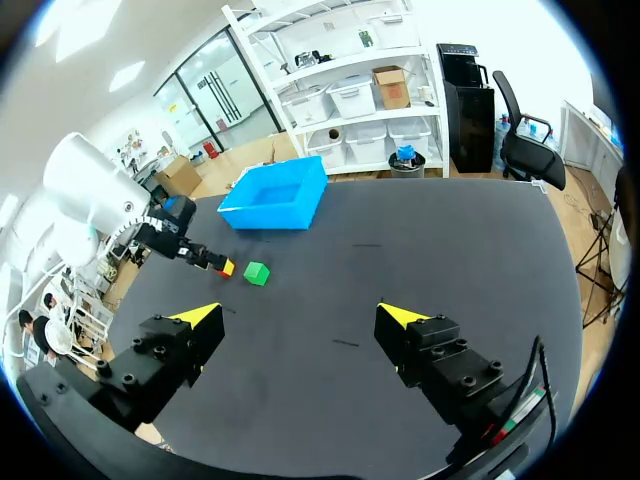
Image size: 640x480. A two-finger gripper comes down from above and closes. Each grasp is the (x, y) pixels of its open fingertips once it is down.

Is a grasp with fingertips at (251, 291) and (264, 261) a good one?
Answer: Yes

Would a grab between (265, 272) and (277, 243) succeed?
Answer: No

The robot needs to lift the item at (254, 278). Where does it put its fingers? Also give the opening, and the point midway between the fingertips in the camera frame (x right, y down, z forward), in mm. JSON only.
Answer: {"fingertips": [[258, 294], [261, 259]], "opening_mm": 76, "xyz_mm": [-87, 76, 371]}

